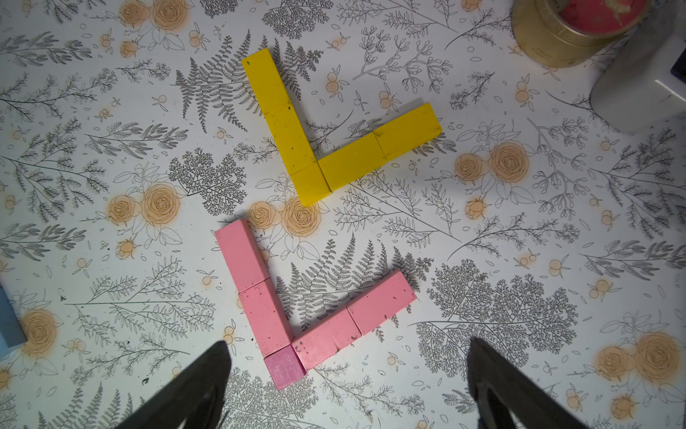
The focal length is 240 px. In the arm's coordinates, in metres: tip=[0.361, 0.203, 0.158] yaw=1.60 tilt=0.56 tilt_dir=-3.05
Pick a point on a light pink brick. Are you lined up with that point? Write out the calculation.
Light pink brick: at (241, 255)
Going straight down, the gripper lands at: (353, 285)
Gap right in the image ≈ -0.107 m
Gap up in the image ≈ 0.028 m
Image right, in the arm's axes = (cos(yaw), sin(yaw)) = (cos(1.60), sin(1.60)) = (-0.029, 1.000)
Image up, in the arm's axes = (-sin(yaw), cos(yaw)) = (-1.000, -0.029)
Move = gap right * image right + gap up * image up = -0.107 * (-0.029, 1.000) + 0.028 * (-1.000, -0.029) = (-0.025, -0.108) m
Target = tip + move = (0.361, 0.203) + (-0.025, -0.108) = (0.336, 0.095) m
Length of the move = sqrt((-0.025)^2 + (-0.108)^2) = 0.111 m
Lined up (within 0.02 m)? 0.111 >= 0.02, so no
